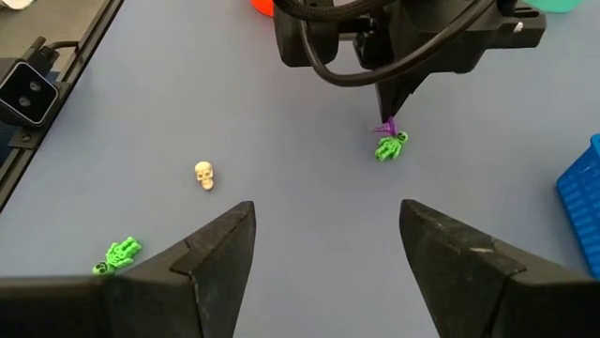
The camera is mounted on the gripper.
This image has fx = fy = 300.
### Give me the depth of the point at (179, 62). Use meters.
Its depth is about 0.332 meters.

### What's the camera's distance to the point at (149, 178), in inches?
The depth is 10.5 inches.

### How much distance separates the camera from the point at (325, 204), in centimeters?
It's about 25.7 centimeters away.

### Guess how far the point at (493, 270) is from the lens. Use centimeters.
It's roughly 6.3 centimeters from the lens.

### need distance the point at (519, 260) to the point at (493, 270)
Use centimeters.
That's roughly 0.9 centimeters.

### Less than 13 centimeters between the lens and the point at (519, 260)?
Yep

